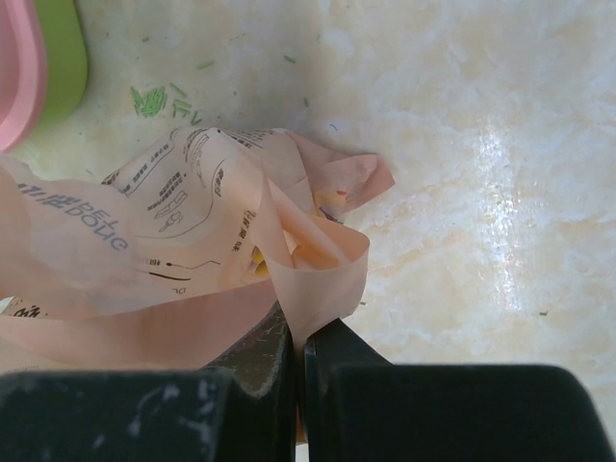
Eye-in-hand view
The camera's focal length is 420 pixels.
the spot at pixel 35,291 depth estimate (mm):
176
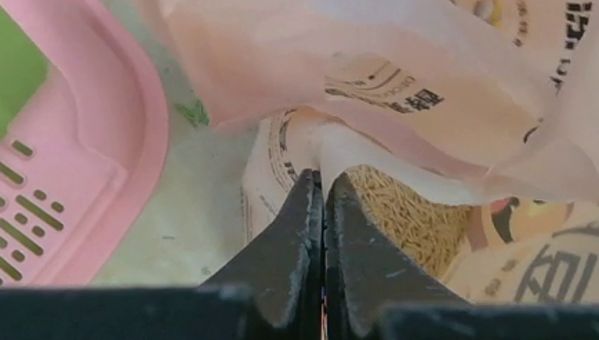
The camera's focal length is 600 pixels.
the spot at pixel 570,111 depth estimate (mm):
173
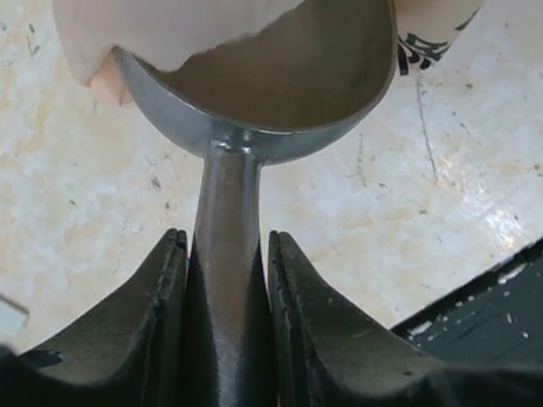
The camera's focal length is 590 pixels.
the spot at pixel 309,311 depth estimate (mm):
95
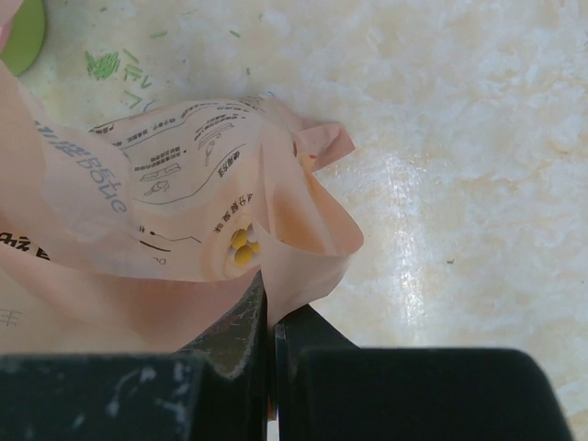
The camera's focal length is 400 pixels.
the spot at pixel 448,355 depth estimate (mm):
34
